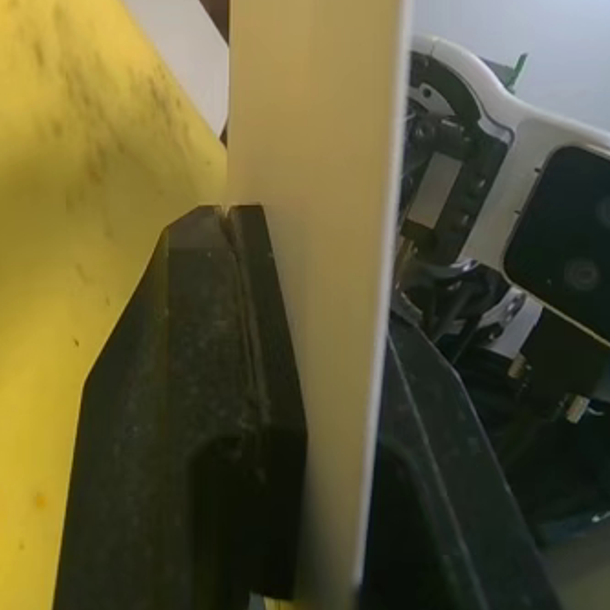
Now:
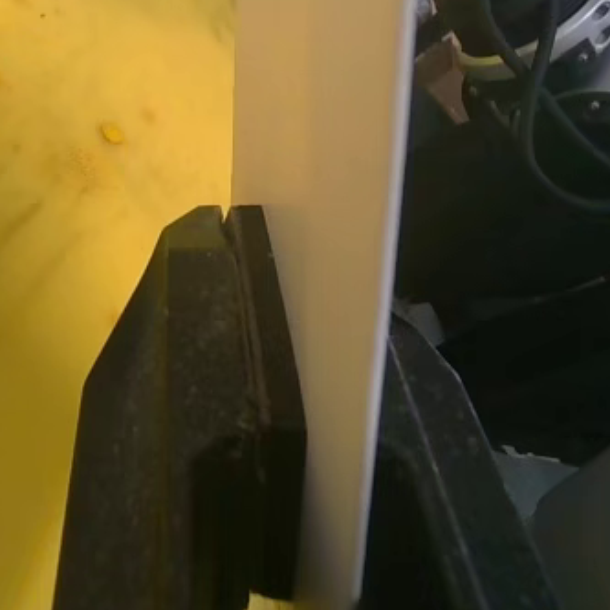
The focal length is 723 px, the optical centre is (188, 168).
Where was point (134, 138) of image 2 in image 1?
out of view
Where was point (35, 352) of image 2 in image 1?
out of view
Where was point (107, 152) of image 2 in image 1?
out of view
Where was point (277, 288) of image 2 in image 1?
on the gripper
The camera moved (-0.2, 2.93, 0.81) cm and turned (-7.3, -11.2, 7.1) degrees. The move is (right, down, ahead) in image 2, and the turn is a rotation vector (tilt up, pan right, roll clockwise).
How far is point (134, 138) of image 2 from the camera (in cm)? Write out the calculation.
In image 1: out of view, so can't triangulate
Depth ≈ 19.7 cm
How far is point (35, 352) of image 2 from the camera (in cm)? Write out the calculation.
In image 1: out of view, so can't triangulate
Depth ≈ 14.0 cm
